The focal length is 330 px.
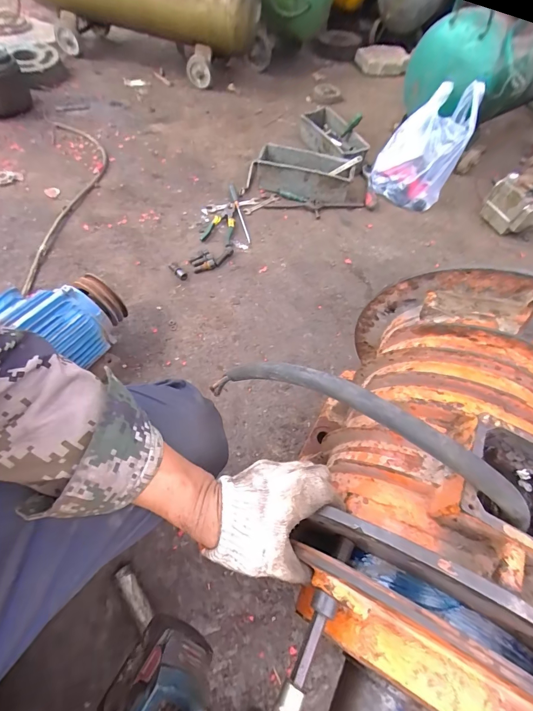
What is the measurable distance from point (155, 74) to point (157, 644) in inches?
77.20

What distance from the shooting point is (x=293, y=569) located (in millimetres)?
318

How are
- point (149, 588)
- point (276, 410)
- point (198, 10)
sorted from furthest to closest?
1. point (198, 10)
2. point (276, 410)
3. point (149, 588)

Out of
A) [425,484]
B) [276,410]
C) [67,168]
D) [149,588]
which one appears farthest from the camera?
[67,168]

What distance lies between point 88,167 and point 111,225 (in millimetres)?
328

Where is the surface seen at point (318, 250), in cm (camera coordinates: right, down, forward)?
(15.1, -30.8, 97.4)

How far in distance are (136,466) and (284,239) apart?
83.3cm

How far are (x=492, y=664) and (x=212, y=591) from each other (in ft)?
1.43

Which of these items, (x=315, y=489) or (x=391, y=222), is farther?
(x=391, y=222)

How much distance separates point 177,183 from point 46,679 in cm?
122.3

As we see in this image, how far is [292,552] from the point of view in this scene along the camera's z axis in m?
0.32

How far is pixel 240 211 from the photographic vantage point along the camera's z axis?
1051mm

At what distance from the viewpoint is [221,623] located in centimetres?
52.6

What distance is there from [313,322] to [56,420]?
2.110 ft

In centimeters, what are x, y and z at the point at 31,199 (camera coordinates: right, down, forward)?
(-75.0, -49.8, 106.0)

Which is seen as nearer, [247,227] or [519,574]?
[519,574]

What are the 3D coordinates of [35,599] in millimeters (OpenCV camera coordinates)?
(-219, 232, 315)

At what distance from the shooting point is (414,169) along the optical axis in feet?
3.28

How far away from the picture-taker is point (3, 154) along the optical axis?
1.22 metres

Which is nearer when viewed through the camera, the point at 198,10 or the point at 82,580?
the point at 82,580

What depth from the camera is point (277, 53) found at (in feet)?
4.50

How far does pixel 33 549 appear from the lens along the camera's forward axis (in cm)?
31.4

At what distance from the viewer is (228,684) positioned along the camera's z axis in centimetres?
49.1
